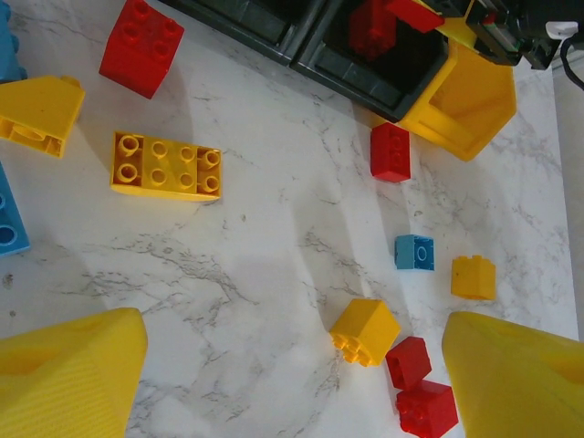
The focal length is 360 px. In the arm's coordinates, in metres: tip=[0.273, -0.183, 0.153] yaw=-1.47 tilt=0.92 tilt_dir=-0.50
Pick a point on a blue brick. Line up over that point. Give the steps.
Blue brick: at (414, 250)
Spot straight below the gripper: (149, 306)
Error right in the image ≈ 0.225 m
Error up in the image ≈ 0.047 m
Image right, in the arm's axes = (cos(yaw), sin(yaw)) = (cos(-1.47), sin(-1.47)) = (0.101, -0.995)
Image up, in the arm's axes = (-sin(yaw), cos(yaw)) = (0.995, 0.101)
Move = error right × image right + error up × image up = 0.225 × (0.101, -0.995) + 0.047 × (0.995, 0.101) = (0.069, -0.219) m
Target = tip + move = (0.273, -0.183) + (0.069, -0.219) = (0.342, -0.402) m
Distance to move = √(0.069² + (-0.219)²) = 0.230 m
Lined up before moving (within 0.02 m)? 0.230 ≥ 0.02, so no
